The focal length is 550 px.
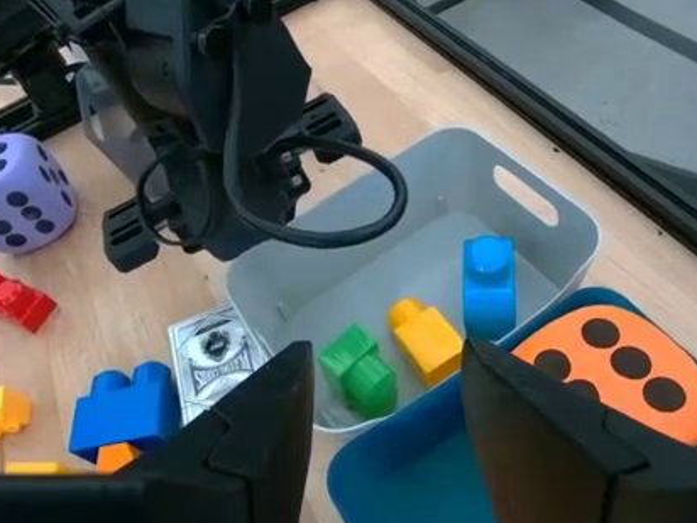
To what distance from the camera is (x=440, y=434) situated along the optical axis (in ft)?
1.04

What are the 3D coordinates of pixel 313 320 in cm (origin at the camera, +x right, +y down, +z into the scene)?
(-2.6, 4.3, 39.7)

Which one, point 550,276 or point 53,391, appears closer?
point 550,276

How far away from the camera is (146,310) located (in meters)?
0.44

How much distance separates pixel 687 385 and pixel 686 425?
0.063ft

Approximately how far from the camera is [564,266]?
352mm

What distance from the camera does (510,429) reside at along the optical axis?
82mm

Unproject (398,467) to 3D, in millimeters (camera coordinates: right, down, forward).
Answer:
(29, 122, 321)

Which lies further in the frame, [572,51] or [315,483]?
[572,51]

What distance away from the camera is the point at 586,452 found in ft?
0.20

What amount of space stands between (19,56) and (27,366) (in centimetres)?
32.5

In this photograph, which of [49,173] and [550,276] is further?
[49,173]

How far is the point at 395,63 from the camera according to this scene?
0.55 metres

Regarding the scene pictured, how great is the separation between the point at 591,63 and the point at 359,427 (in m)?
1.79

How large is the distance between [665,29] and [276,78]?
194.1 centimetres

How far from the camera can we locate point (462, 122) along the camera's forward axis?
1.595ft

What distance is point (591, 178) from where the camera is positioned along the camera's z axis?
1.384 feet
